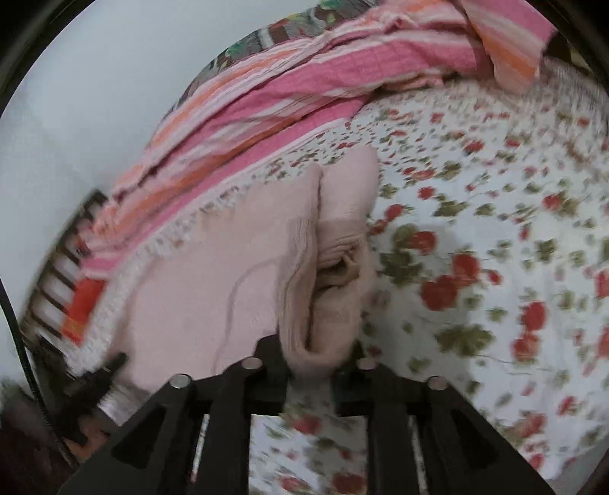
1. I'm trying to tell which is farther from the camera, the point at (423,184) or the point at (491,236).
Farther: the point at (423,184)
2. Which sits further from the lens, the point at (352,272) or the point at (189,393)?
The point at (352,272) is further.
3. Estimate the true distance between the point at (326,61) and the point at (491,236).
About 408 mm, straight-line.
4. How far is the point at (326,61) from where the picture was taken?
It's roughly 313 mm from the lens.
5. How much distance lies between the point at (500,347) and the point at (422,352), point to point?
Roughly 46 mm.
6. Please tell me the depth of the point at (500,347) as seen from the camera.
Around 88 mm.
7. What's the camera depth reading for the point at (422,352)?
109 mm from the camera.
